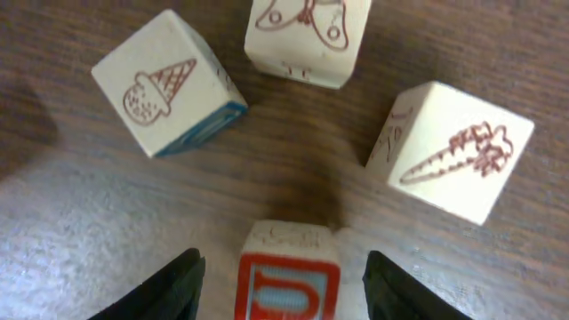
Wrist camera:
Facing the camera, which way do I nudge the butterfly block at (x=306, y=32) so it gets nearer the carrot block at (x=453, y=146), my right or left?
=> Left.
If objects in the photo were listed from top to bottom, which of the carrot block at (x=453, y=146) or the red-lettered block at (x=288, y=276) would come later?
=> The red-lettered block.
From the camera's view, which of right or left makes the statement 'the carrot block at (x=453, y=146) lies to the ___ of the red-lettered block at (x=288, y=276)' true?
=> Right.
